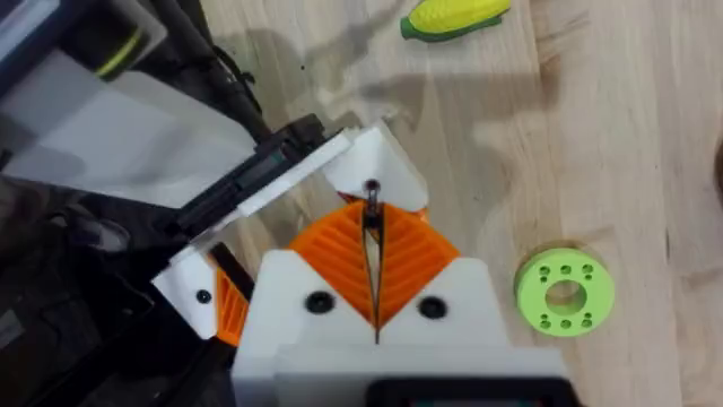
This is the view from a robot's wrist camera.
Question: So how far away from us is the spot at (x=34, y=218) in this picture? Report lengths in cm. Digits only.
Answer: 105.4

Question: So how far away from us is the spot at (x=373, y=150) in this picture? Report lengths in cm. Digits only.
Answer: 22.0

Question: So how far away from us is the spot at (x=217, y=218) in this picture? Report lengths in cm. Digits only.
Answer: 23.9

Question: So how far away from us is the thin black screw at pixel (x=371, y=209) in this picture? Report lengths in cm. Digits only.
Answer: 18.7

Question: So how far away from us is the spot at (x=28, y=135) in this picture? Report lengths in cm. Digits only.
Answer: 13.7

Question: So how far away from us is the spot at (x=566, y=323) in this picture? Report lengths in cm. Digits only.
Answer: 40.8

